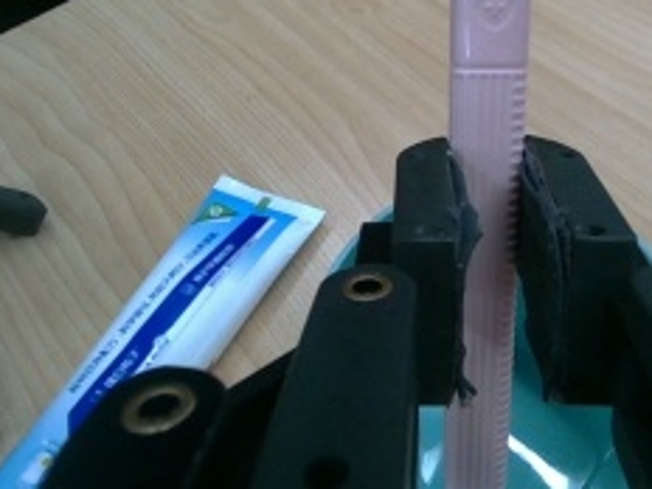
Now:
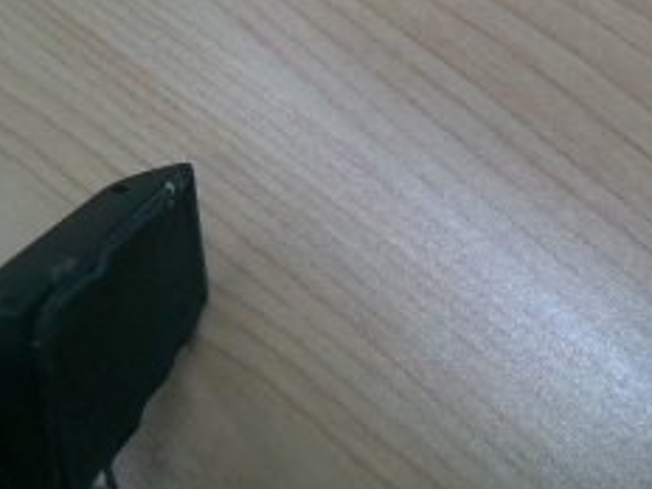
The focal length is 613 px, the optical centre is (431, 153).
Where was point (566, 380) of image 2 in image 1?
out of view
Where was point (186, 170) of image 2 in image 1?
on the gripper
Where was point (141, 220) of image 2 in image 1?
on the gripper
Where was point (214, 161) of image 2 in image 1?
out of view
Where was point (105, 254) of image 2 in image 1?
on the gripper
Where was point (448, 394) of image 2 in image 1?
out of view
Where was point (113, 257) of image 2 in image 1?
on the gripper
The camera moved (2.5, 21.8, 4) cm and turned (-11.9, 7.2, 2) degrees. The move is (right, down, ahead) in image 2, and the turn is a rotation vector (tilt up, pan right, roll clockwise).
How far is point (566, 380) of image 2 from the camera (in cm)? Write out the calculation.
Same point in image 1: out of view, so can't triangulate
Estimated depth ≈ 9.2 cm
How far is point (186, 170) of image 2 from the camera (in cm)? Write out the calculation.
Same point in image 1: it moves with the camera, so can't triangulate
Estimated depth ≈ 8.0 cm
